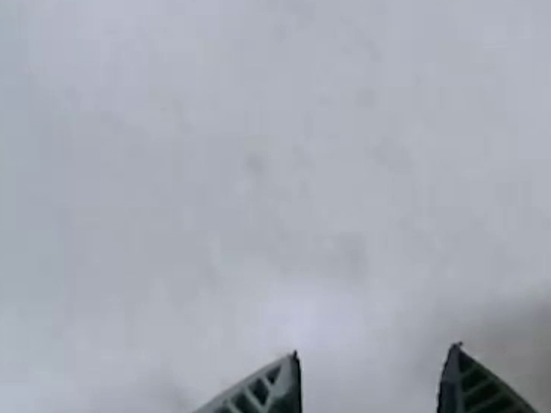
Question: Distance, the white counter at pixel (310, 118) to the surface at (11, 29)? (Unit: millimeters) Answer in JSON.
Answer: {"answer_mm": 70}

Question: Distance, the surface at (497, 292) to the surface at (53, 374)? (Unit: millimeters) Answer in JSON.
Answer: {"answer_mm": 105}

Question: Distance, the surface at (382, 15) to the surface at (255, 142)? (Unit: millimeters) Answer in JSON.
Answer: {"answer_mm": 42}

